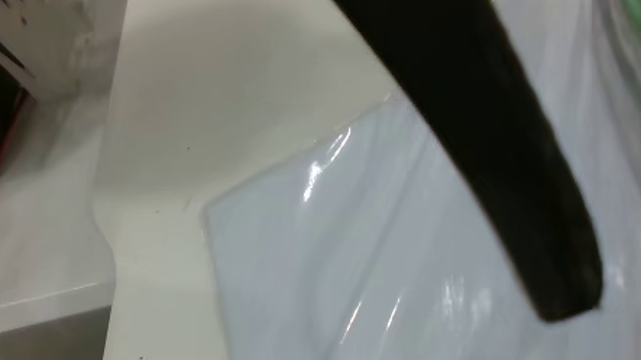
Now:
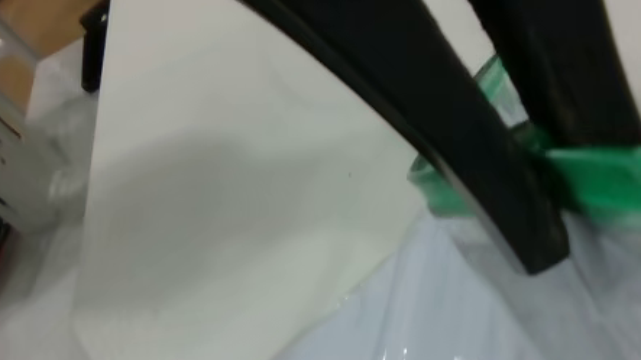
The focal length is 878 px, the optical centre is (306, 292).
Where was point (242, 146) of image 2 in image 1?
[296, 21]
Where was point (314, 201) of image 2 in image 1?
[376, 91]
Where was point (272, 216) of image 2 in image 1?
[326, 104]
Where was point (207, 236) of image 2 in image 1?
[249, 120]
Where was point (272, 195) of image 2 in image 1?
[327, 80]
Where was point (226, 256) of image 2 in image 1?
[269, 145]
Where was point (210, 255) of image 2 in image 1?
[251, 141]
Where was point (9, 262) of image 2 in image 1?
[23, 130]
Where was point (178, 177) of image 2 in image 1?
[221, 49]
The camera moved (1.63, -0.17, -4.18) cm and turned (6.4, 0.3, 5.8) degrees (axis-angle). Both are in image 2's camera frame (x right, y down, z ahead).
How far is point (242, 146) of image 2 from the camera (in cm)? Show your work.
In image 1: (296, 21)
Lens distortion: small
With the camera's turn undone = (296, 21) rotated by (-6.4, -0.3, -5.8) degrees = (270, 128)
Shift in x = 270 − 242 = 28 px
Pixels from centre = 270 − 306 = -36 px
Depth = (focal length × move right − pixels from centre × move ahead) ÷ shift = (878 × 1.63 − (-36) × (-4.18)) ÷ 28 = (1431.14 − 150.48) ÷ 28 = 1280.66 ÷ 28 = 45.7 cm
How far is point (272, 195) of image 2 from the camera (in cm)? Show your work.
In image 1: (327, 80)
Lens distortion: small
With the camera's turn undone = (327, 80) rotated by (-6.4, -0.3, -5.8) degrees = (306, 181)
Shift in x = 306 − 272 = 34 px
Pixels from centre = 306 − 306 = 0 px
Depth = (focal length × move right − pixels from centre × move ahead) ÷ shift = (878 × 1.63 − 0 × (-4.18)) ÷ 34 = (1431.14 − 0) ÷ 34 = 1431.14 ÷ 34 = 42.1 cm
